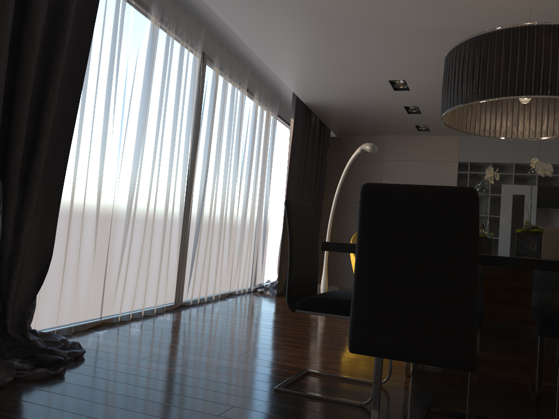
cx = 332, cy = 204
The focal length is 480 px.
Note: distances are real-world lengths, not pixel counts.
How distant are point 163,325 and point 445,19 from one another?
3.19 meters

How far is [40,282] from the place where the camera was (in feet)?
8.70

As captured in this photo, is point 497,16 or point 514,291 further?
point 497,16

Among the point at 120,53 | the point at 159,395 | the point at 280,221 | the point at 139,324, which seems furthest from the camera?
the point at 280,221

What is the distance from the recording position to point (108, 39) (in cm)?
333

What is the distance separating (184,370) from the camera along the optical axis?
261 centimetres

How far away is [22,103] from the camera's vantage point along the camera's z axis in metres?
2.49

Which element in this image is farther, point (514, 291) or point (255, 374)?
point (255, 374)

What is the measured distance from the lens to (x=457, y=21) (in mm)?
3657

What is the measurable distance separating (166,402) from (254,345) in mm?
1210

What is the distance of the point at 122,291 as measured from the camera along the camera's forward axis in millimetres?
3639

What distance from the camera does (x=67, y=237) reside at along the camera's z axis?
3040 millimetres

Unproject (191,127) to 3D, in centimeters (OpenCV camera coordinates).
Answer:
(-131, -72, 447)

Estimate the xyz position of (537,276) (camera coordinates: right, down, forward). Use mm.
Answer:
(940, 330, 2196)

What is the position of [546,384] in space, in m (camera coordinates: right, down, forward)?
(0.96, 0.80, 2.14)

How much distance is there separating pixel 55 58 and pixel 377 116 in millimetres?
4526

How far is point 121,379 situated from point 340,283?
18.4 feet

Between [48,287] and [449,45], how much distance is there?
3528 millimetres

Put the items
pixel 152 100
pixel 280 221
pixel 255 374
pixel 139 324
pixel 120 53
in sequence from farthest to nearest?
pixel 280 221 > pixel 152 100 > pixel 139 324 > pixel 120 53 > pixel 255 374

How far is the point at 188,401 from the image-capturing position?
2.14 metres

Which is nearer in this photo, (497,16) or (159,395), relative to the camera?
(159,395)

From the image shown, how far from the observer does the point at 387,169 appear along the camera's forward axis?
7.66 m

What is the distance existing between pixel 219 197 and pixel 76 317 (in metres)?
2.17
